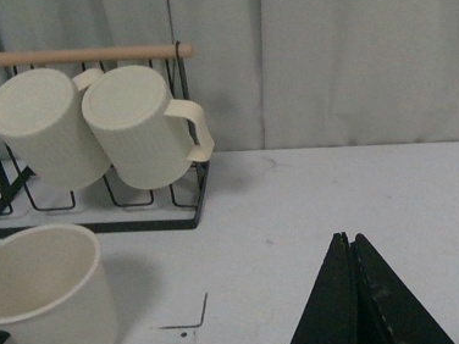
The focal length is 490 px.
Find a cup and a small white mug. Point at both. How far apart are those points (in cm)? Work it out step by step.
Cup: pixel (38, 293), depth ≈ 39.4 cm
Small white mug: pixel (36, 116), depth ≈ 40.5 cm
Difference across the image ≈ 14.5 cm
Depth difference = 40.5 - 39.4 = 1.1 cm
Straight-line distance = √(difference across the image² + depth difference²) = √(14.5² + 1.1²) = 14.5 cm
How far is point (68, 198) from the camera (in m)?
0.54
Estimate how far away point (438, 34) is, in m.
0.54
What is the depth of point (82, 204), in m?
0.53
